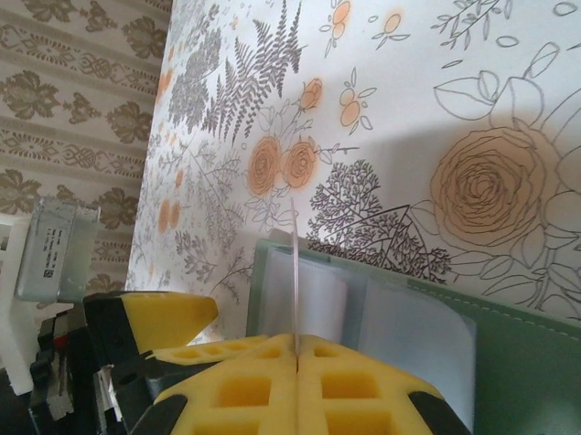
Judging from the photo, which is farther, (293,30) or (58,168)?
(58,168)

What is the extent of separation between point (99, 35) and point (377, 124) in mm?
559

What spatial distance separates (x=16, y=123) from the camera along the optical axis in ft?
1.626

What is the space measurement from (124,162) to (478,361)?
1.927ft

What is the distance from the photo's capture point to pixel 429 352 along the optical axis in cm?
11.9

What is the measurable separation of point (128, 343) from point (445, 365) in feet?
0.602

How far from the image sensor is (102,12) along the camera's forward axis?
53.9cm

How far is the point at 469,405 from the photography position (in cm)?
10.7

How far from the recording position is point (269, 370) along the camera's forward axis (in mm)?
72

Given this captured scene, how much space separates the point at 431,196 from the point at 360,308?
54 millimetres

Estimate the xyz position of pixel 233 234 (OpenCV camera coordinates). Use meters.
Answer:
(-0.041, 0.012, 0.257)

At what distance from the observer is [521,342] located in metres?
0.099

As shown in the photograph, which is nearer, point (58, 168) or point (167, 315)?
point (167, 315)

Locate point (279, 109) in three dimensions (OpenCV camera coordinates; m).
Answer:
(-0.007, -0.069, 0.227)

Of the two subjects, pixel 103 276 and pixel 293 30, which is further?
pixel 103 276

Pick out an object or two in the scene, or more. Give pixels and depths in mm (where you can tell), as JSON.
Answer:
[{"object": "thin pale credit card", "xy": [295, 271]}, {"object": "card holder", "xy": [520, 362], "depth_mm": 98}]

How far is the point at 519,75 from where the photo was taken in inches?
4.31

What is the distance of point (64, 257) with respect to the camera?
0.475ft
